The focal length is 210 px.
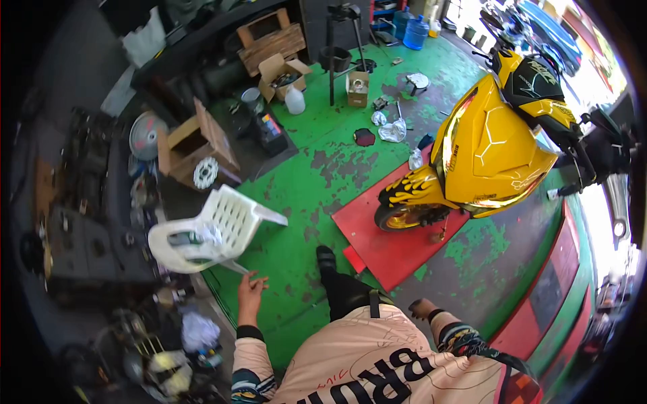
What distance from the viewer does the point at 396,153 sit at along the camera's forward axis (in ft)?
4.862

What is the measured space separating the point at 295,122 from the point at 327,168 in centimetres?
51.4

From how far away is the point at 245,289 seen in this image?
479mm

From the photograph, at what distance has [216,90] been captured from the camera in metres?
1.584

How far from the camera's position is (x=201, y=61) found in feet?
4.195

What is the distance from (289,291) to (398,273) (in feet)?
2.303

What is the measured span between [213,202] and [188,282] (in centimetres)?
67.3

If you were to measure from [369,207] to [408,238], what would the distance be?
0.304 m

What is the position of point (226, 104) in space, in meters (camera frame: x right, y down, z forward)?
(-1.005, -0.902, 1.724)

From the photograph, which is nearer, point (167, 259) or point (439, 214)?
point (167, 259)

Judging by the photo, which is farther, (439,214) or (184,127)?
(184,127)

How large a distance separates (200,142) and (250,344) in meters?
1.732

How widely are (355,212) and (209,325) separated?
1.200 m

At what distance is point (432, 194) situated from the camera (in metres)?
0.697

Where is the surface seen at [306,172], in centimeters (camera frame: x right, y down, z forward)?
(-16.1, -17.4, 151.4)

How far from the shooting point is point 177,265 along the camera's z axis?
0.605 m

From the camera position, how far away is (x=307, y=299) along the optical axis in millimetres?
1227

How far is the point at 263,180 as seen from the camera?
5.035ft

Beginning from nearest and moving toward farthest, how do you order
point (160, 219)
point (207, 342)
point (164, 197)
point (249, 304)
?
point (249, 304) < point (207, 342) < point (160, 219) < point (164, 197)

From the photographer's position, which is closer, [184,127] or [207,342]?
[207,342]

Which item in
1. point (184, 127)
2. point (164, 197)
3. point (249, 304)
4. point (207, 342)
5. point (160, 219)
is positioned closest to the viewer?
point (249, 304)

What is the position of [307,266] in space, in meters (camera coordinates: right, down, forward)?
(-0.133, 0.458, 1.290)

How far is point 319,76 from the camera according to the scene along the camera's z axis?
66.55 inches
